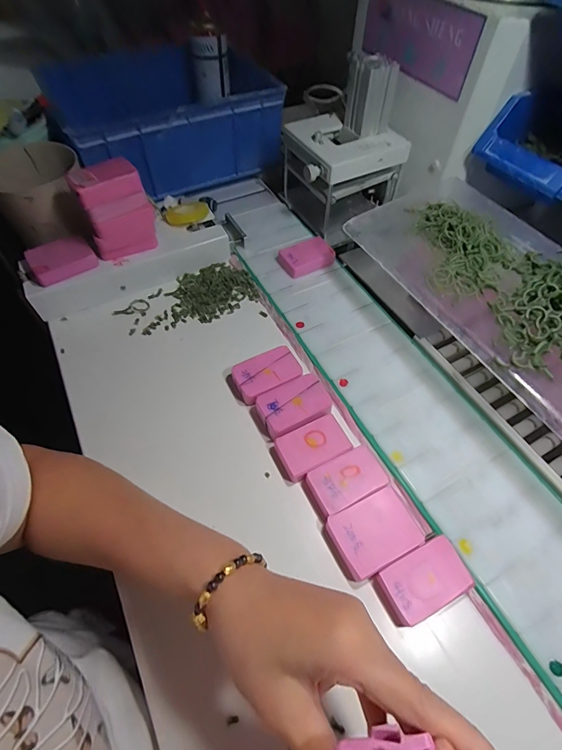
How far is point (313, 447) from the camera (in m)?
0.37
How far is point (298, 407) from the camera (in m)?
0.39
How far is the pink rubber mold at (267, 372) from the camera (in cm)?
42.2
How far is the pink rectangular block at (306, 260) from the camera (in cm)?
52.5
